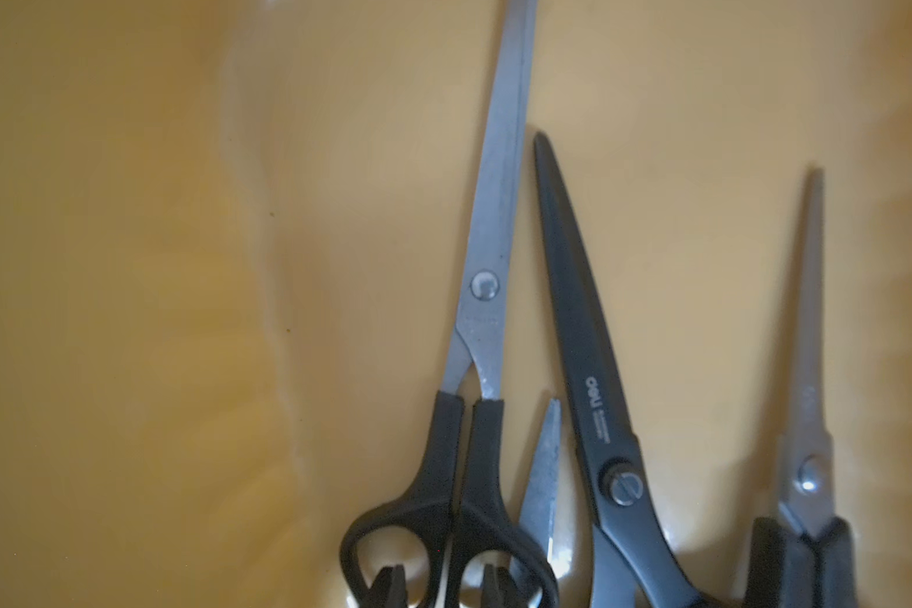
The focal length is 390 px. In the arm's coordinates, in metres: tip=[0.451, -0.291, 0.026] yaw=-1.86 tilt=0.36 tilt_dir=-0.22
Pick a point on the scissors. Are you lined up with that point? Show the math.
Scissors: at (482, 529)
Where the gripper would land: (451, 561)
Offset right in the image ≈ 0.007 m
Offset up in the image ≈ 0.008 m
Image right, in the arm's axes = (cos(yaw), sin(yaw)) = (cos(-1.86), sin(-1.86)) = (-0.285, -0.958)
Image up, in the arm's axes = (-sin(yaw), cos(yaw)) = (0.958, -0.285)
Move = offset right × image right + offset up × image up = 0.007 × (-0.285, -0.958) + 0.008 × (0.958, -0.285) = (0.006, -0.009) m
New position = tip + move = (0.451, -0.291) + (0.006, -0.009) = (0.457, -0.300) m
Length of the move = √(0.006² + (-0.009)²) = 0.011 m
Lined up (within 0.02 m)? 0.011 < 0.02, so yes
